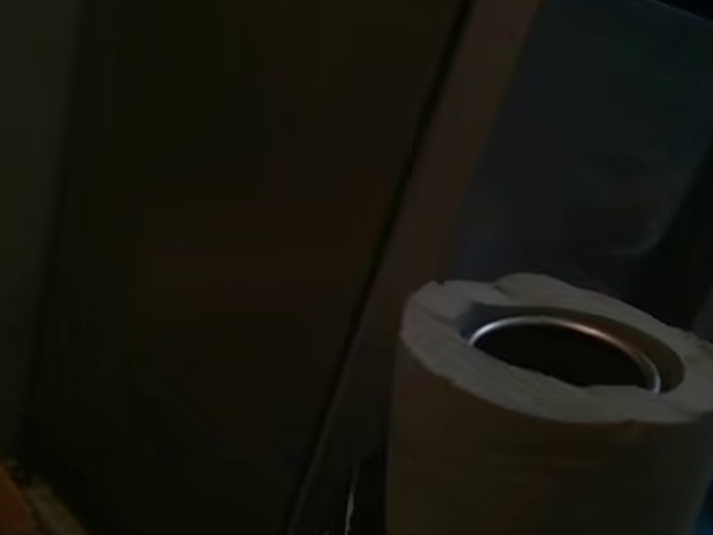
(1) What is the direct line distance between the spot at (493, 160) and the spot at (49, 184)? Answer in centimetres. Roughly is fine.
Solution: About 58 centimetres
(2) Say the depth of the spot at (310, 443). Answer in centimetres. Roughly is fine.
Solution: About 72 centimetres
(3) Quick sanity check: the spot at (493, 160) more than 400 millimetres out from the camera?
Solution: Yes
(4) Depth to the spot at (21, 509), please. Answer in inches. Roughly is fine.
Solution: About 33 inches
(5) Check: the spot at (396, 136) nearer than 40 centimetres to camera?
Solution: No
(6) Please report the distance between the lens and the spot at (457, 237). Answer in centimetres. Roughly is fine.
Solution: About 59 centimetres
